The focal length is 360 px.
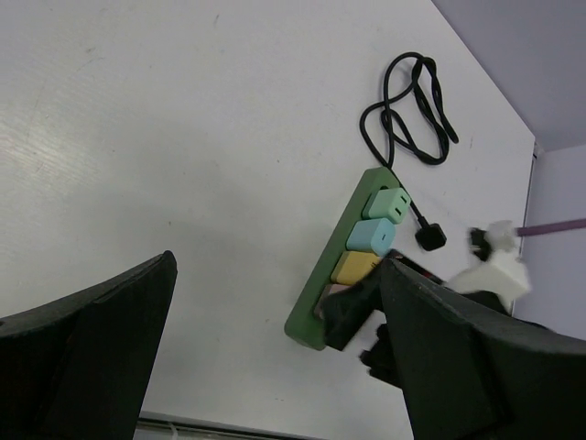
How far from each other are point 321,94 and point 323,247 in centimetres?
19.2

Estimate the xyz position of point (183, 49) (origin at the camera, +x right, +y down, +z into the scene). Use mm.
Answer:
(-107, -172, 353)

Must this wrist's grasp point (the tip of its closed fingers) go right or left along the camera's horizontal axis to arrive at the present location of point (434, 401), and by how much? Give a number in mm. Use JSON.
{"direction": "right", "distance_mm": 43}

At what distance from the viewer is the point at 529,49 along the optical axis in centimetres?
64.1

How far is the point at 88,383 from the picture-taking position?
8.8 centimetres

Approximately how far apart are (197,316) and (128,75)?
0.768 ft

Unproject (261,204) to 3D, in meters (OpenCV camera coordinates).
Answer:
(-0.033, -0.019, 0.397)

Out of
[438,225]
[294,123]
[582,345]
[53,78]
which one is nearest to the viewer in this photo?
[582,345]

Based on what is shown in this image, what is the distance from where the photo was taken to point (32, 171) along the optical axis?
0.918ft

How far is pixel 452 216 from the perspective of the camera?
0.610 meters

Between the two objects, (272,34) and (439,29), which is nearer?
(272,34)

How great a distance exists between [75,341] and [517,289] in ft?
0.974

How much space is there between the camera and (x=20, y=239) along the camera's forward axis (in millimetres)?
273

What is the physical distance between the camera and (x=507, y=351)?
6.1cm

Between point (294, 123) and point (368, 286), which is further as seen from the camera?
point (294, 123)

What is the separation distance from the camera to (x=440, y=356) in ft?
0.290

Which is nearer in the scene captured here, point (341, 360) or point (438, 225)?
point (341, 360)

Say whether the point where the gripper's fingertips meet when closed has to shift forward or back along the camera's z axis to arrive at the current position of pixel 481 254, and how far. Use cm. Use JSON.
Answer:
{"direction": "forward", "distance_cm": 13.4}

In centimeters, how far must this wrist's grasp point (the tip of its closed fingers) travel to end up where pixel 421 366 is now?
6.9

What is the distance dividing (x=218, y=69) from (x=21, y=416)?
1.195ft

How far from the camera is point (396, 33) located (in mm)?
544

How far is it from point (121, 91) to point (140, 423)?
297 mm

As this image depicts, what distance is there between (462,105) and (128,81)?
1.855ft

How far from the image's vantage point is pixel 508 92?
2.450ft

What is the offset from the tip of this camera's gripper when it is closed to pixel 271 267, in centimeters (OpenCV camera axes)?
(-1.7, 3.2, 25.2)

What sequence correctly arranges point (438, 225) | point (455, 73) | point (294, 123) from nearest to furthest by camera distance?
point (294, 123) < point (438, 225) < point (455, 73)

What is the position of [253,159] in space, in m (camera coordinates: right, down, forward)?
(-0.042, -0.069, 0.393)
